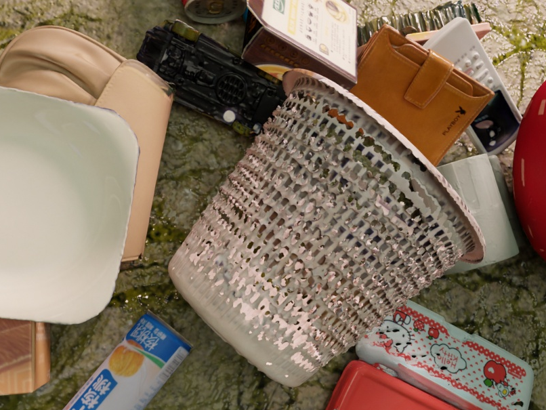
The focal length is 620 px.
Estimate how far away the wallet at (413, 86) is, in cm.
61.2
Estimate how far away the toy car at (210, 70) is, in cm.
59.0
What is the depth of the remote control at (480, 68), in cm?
64.2
